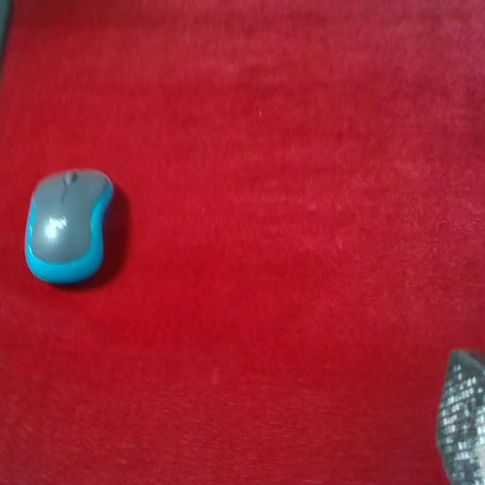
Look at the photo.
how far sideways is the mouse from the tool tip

left 8.1cm

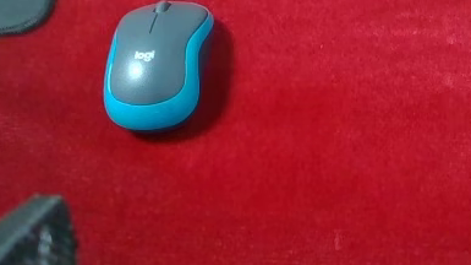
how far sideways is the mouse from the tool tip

left 10.2cm

